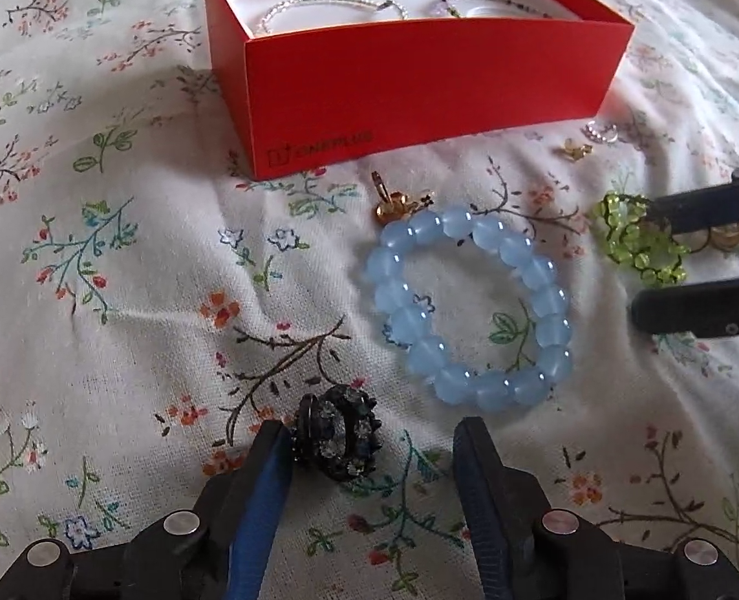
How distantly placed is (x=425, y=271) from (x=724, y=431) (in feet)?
0.391

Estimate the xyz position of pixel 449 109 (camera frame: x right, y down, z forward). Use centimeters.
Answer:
(3.2, -7.8, 18.2)

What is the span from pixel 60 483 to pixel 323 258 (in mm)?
106

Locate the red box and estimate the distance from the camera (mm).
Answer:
(428, 86), 169 mm

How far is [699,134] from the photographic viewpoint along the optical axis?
0.723ft

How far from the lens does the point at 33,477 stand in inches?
3.97

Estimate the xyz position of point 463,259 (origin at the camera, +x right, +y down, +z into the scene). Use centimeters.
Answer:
(3.2, -1.4, 15.6)

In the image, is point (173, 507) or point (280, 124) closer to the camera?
point (173, 507)

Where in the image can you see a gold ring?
(725, 238)

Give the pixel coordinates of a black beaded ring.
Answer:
(335, 441)

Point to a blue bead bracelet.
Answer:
(390, 279)

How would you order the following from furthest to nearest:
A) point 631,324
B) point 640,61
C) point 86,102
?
point 640,61 → point 86,102 → point 631,324

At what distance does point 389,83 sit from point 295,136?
40mm

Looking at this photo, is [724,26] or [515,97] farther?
[724,26]

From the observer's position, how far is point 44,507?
97 mm

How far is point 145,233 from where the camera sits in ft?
0.483

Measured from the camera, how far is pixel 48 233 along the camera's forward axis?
144 millimetres

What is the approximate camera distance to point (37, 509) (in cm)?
9.6

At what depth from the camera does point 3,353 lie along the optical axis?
0.120m

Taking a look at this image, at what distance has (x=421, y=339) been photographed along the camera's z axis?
0.137 metres

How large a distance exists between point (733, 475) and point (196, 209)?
204mm
